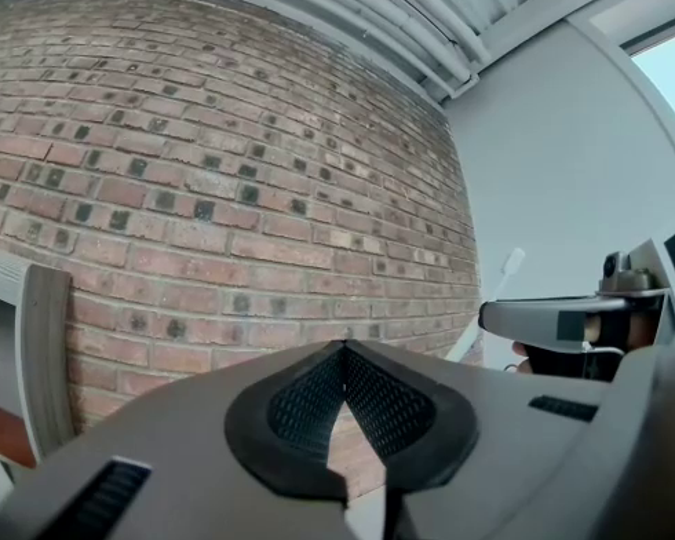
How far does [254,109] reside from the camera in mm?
437

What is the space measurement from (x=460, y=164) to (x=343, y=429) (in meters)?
1.362

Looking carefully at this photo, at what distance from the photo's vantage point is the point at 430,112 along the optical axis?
96.8 cm

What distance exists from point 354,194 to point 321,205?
12.2 centimetres

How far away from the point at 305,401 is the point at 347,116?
79.0 centimetres

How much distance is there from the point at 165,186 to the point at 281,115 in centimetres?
36.1

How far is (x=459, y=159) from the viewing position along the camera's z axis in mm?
1032

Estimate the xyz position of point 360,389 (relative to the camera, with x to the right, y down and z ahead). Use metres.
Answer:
(0.010, 0.057, 0.094)

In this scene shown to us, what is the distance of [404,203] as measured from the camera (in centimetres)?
68.3

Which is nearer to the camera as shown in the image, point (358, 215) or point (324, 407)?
point (324, 407)

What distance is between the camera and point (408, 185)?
0.710 m

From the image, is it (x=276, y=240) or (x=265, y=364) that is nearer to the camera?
(x=265, y=364)

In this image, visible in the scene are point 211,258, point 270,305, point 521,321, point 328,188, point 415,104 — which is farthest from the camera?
point 415,104

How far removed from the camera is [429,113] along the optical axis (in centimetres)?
95.4

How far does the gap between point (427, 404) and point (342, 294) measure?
45.6cm

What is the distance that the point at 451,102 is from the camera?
1.067 meters

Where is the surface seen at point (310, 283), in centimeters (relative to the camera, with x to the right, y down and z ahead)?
(-6.1, 3.0, 47.3)

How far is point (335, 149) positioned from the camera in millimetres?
557

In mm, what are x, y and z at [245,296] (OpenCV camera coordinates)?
(-181, 56, 399)

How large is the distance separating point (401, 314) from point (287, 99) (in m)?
0.735

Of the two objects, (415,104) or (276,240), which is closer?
(276,240)

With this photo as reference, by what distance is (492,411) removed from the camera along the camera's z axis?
0.147 ft

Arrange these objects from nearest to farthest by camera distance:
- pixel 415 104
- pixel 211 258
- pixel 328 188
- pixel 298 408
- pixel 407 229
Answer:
pixel 298 408 < pixel 211 258 < pixel 328 188 < pixel 407 229 < pixel 415 104
